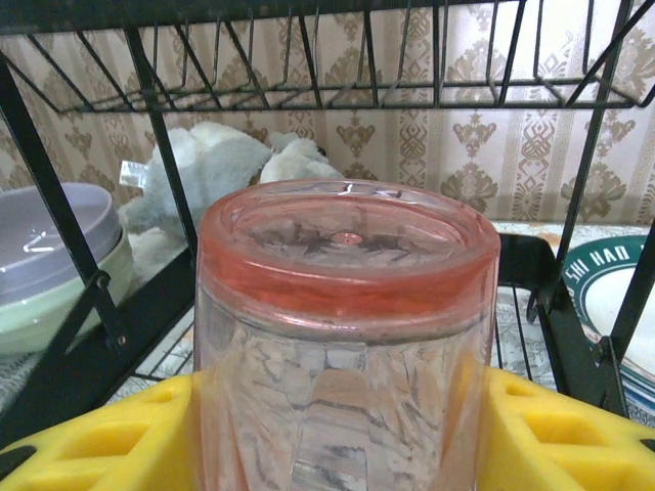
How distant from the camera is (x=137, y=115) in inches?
21.90

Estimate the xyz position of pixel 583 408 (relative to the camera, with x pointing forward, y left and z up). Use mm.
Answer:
(68, -44, -28)

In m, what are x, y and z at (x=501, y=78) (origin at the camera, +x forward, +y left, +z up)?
(0.433, -0.187, 0.183)

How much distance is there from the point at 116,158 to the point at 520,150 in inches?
22.16

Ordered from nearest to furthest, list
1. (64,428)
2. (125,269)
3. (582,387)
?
1. (64,428)
2. (582,387)
3. (125,269)

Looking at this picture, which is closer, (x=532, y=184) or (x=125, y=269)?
(x=125, y=269)

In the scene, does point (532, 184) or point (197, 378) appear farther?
point (532, 184)

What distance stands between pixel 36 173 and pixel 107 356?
0.444 feet

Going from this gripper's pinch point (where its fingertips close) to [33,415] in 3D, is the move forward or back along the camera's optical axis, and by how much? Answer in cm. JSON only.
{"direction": "forward", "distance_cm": 12.3}

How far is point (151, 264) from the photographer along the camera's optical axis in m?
0.450

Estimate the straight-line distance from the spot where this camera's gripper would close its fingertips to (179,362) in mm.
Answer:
257

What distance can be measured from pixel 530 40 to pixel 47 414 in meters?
0.515

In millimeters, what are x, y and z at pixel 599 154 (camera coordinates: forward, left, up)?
(450, -306, 103)

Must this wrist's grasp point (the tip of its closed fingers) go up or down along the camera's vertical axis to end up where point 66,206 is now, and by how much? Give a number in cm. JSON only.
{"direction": "up", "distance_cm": 5.6}

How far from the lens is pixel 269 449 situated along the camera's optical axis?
0.071 meters

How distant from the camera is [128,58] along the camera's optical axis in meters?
0.517

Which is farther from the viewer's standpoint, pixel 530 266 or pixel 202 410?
pixel 530 266

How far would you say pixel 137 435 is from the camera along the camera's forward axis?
6.6cm

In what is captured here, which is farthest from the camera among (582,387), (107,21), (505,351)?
(505,351)

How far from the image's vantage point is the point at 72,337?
0.767 ft

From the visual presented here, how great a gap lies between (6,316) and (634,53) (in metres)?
0.599

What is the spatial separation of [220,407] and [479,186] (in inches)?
18.99

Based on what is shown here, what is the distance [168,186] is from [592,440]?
43.6cm

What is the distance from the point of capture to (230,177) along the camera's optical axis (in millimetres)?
439

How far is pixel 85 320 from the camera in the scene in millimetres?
237

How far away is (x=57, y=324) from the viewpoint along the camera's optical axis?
0.307 m

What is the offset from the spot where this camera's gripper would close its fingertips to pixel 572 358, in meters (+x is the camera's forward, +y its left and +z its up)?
(0.137, -0.140, -0.030)
